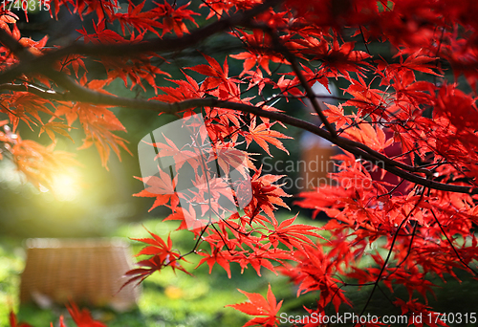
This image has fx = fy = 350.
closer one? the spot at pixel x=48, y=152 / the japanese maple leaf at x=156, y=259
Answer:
The japanese maple leaf at x=156, y=259
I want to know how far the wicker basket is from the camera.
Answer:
1126mm
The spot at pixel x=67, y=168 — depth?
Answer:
639mm
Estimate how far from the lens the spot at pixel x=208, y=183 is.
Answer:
454mm
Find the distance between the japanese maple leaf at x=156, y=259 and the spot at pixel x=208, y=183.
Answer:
114mm
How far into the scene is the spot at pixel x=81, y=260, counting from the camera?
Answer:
1161mm
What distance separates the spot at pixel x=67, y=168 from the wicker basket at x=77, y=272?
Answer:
632mm
